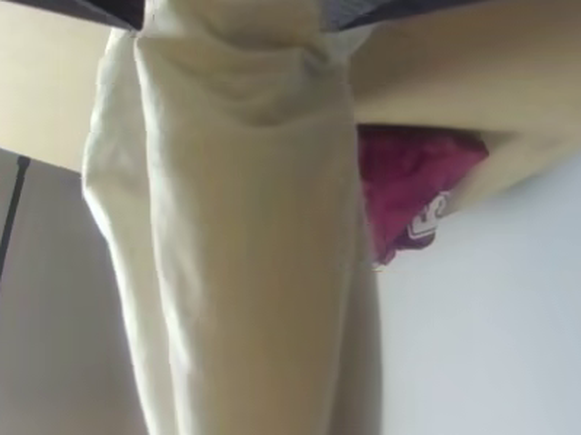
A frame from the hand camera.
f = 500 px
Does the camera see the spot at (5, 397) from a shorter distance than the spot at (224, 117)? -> Nope.
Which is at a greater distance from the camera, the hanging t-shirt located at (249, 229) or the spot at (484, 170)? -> The spot at (484, 170).
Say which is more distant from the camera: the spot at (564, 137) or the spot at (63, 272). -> The spot at (63, 272).
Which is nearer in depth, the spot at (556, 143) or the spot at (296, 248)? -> The spot at (296, 248).
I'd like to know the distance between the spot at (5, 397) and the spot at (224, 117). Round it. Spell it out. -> One hundred twenty-four centimetres.
